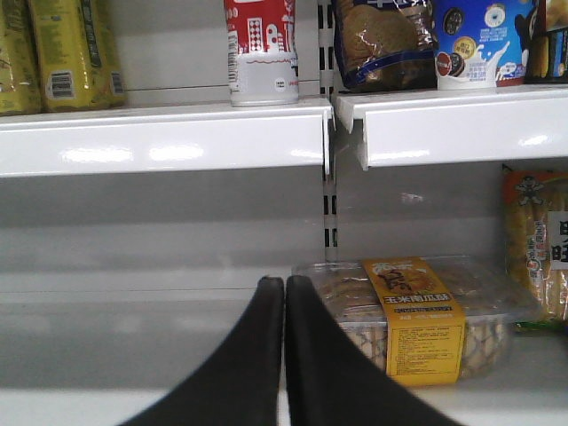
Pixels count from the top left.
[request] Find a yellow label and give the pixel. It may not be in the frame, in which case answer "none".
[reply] 417,311
